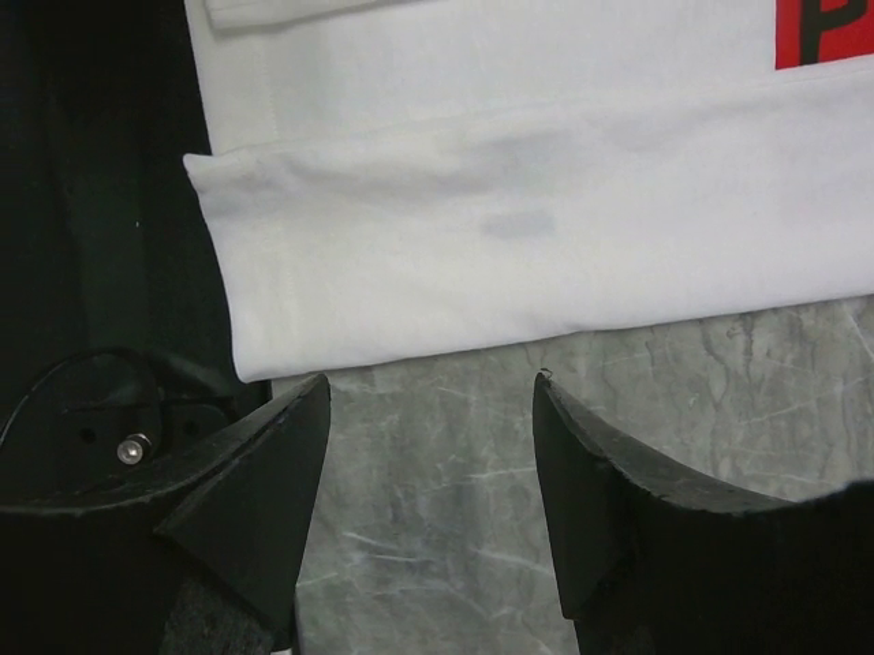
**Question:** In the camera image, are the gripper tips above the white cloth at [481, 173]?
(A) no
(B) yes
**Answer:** A

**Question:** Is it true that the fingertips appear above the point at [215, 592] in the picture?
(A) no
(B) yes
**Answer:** B

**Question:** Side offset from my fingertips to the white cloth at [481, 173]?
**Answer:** Right: 0.7 in.

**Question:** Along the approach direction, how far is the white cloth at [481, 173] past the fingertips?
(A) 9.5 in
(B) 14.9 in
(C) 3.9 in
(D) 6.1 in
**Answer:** C

